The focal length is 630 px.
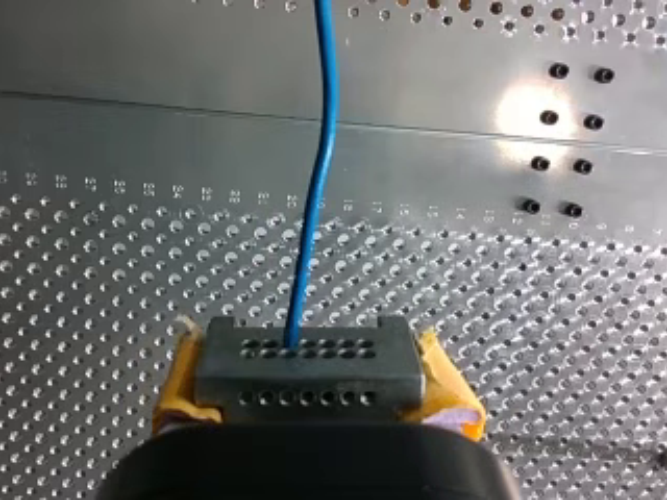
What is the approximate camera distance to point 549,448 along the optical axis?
20.06 inches

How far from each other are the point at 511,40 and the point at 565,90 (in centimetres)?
5.0

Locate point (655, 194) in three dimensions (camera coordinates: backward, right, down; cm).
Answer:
(-45.4, 22.3, -3.8)

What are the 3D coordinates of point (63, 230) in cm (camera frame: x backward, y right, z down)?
(-43.5, -19.1, -1.4)

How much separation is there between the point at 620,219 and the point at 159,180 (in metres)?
0.32

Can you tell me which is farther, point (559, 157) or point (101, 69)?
point (559, 157)

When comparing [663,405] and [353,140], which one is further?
[663,405]

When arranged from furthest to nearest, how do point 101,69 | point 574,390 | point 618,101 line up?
point 574,390
point 618,101
point 101,69

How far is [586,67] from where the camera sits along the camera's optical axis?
1.399 ft

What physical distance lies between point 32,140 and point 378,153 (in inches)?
9.23

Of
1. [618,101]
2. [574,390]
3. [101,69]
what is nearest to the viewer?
[101,69]

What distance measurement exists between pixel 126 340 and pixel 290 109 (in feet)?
0.69

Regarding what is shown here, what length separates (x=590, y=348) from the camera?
485mm

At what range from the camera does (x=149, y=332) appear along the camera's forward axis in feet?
1.51

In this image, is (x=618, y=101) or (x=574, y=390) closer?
(x=618, y=101)

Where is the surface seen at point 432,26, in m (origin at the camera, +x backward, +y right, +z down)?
(-0.413, 0.063, -0.144)

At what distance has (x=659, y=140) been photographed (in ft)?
1.45

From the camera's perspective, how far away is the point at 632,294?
1.557 ft

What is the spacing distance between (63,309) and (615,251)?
0.40m

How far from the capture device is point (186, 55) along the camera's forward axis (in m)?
0.41

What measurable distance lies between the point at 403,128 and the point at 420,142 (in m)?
0.01

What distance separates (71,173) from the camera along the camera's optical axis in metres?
0.42

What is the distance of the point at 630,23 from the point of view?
420 mm
